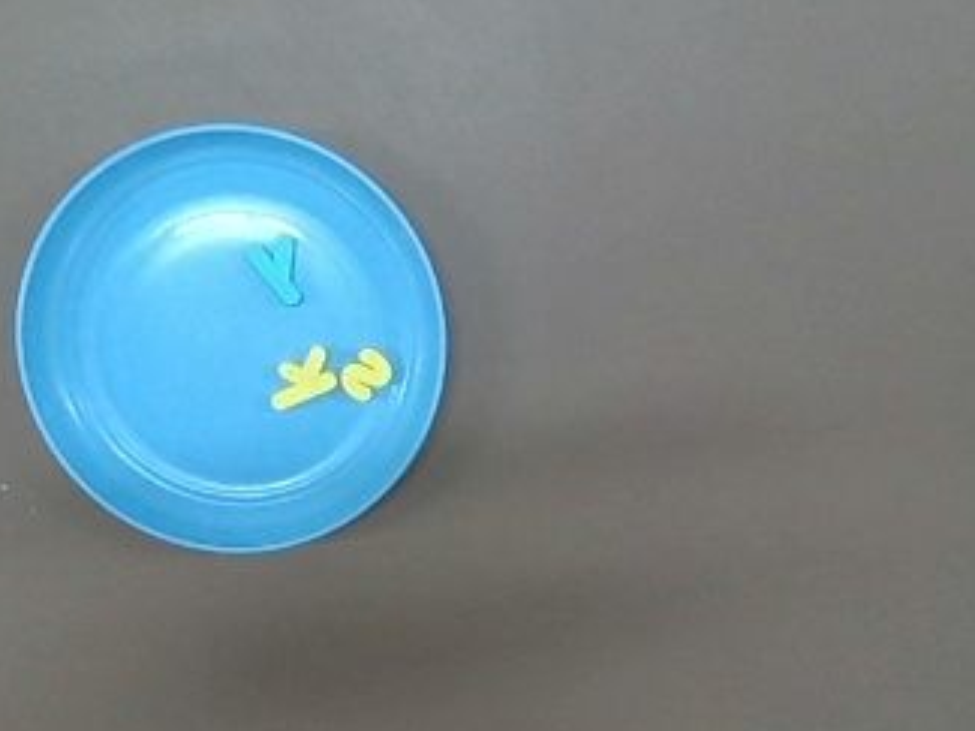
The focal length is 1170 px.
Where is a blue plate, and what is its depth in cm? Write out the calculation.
Position in the image: (230, 299)
Opposite edges: (231, 127), (231, 552)
Size in pixels = 552 - 127 = 425 px
Real size ≈ 19.8 cm
Depth = focal length · real size / size in pixels = 1170 · 19.8 / 425 = 54.5 cm
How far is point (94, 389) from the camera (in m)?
0.555
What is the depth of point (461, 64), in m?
0.535
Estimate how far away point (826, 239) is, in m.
0.557
